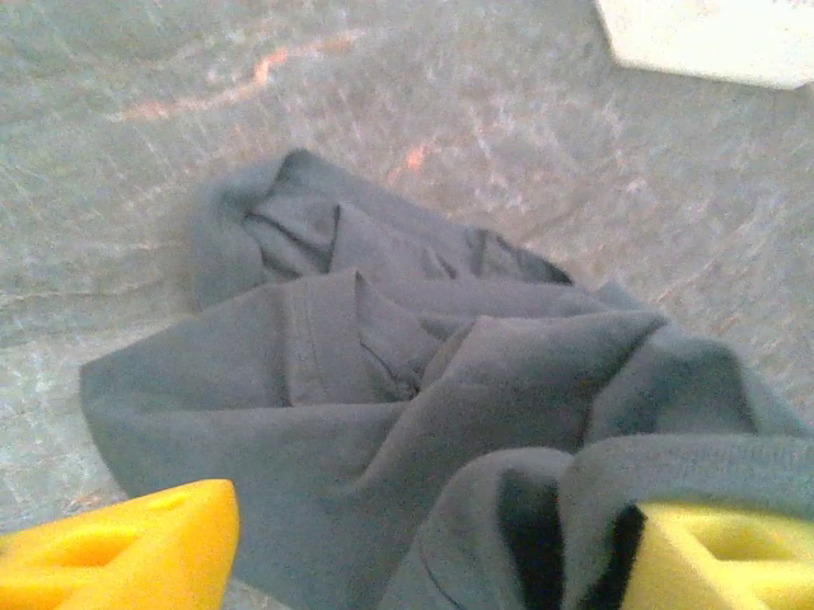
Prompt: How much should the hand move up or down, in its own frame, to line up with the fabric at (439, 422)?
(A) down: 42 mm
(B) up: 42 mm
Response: (A) down: 42 mm

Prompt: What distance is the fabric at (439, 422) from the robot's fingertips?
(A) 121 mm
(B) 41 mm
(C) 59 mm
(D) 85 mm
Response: (D) 85 mm

